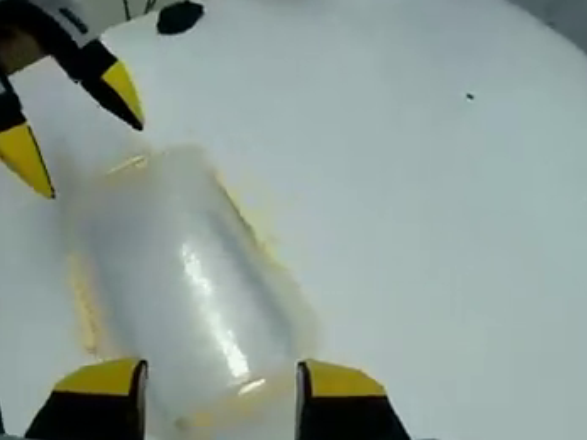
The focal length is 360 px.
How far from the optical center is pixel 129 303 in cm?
24.7

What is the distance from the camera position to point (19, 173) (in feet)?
0.511

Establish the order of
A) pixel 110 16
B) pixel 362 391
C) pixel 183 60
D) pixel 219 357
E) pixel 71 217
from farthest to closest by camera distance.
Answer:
1. pixel 110 16
2. pixel 183 60
3. pixel 71 217
4. pixel 219 357
5. pixel 362 391

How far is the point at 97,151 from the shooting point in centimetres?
33.9

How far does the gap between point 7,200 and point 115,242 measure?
162 mm

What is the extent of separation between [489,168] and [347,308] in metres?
0.222

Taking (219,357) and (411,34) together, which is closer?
(219,357)

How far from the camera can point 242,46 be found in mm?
463

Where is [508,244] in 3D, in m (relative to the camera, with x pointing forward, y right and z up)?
(0.288, 0.201, -0.026)

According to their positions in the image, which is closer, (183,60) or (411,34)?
(183,60)

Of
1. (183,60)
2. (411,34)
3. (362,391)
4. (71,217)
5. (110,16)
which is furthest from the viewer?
(110,16)

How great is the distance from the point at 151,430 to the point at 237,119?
0.307 m

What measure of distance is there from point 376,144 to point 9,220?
0.388m

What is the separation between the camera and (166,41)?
48.0cm

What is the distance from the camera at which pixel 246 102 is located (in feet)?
1.263

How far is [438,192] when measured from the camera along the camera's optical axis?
0.319 metres

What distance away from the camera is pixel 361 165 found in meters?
0.335

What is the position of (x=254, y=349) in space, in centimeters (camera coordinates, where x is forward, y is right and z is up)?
(23.5, -2.4, -9.0)

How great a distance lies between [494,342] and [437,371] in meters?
0.057

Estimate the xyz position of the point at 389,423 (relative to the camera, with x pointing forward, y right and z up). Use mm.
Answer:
(81, 28, -53)

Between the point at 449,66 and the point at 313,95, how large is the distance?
0.740 ft

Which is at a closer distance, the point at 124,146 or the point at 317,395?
the point at 317,395

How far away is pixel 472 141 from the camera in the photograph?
0.361m
